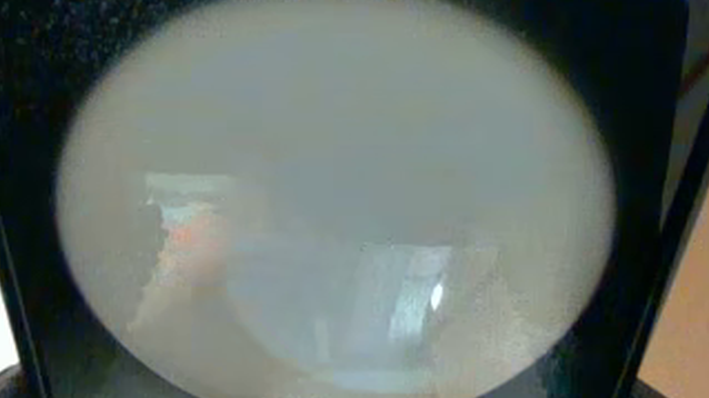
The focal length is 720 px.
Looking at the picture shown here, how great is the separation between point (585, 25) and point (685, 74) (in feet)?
0.037

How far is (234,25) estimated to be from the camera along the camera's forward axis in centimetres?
6.5

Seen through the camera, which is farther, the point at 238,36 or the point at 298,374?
the point at 298,374

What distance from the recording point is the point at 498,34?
6.6 cm

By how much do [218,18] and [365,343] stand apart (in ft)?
0.136

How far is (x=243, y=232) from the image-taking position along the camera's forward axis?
0.077 meters

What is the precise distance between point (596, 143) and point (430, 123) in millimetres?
17

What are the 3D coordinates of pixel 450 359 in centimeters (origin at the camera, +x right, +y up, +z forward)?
(1.1, -1.9, 8.7)

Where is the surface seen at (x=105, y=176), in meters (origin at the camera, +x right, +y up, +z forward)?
(-0.026, 0.002, 0.073)

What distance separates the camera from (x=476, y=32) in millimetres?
66

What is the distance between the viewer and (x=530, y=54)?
67mm

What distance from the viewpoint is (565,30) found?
66mm

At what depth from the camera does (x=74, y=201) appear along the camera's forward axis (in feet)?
0.246

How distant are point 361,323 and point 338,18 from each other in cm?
3.6

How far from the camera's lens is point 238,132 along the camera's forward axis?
0.233 ft

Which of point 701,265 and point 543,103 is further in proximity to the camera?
point 701,265

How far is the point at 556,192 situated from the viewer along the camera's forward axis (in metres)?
0.075

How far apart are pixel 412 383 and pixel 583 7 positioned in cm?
4.8

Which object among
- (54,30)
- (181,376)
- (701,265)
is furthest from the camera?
(701,265)

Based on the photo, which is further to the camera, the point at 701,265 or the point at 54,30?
the point at 701,265

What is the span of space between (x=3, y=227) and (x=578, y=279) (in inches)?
2.47

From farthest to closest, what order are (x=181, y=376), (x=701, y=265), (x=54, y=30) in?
(x=701, y=265), (x=181, y=376), (x=54, y=30)

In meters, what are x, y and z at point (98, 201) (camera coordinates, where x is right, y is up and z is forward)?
(-0.027, 0.000, 0.075)
